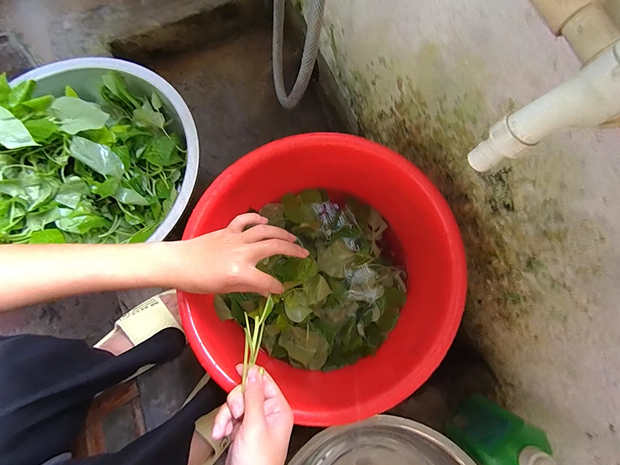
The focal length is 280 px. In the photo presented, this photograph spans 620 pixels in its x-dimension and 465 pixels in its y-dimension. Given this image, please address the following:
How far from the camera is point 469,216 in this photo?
16.29 inches

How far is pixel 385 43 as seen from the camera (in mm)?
444

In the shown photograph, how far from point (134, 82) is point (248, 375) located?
1.886 ft

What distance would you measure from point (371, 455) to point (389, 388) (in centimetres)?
28.0

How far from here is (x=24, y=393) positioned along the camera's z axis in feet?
0.64

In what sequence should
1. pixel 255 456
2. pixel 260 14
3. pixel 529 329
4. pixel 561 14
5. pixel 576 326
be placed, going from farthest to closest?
pixel 260 14 > pixel 529 329 > pixel 576 326 > pixel 255 456 > pixel 561 14

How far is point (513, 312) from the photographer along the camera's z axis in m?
0.40

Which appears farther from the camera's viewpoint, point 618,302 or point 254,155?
point 254,155

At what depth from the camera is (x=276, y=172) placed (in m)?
0.42

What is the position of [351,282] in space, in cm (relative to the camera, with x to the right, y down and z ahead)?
(6.9, 8.2, 47.0)

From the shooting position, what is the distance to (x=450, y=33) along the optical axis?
1.057 ft

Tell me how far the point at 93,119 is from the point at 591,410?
2.717 ft

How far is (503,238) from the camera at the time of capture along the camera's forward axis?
36.6 cm

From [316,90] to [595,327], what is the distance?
2.461 ft

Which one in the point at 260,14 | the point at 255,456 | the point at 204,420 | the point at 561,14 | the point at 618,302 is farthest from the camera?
the point at 260,14

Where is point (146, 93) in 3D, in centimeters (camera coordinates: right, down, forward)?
(-31.6, -26.9, 55.1)

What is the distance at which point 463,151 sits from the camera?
0.37 metres

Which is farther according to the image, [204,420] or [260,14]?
[260,14]

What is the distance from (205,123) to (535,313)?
2.670ft

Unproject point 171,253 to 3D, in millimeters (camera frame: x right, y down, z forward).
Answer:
(-139, 21, 285)

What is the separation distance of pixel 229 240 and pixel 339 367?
0.911 ft

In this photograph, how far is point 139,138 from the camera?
55.7 cm

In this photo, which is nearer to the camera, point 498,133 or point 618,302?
point 498,133
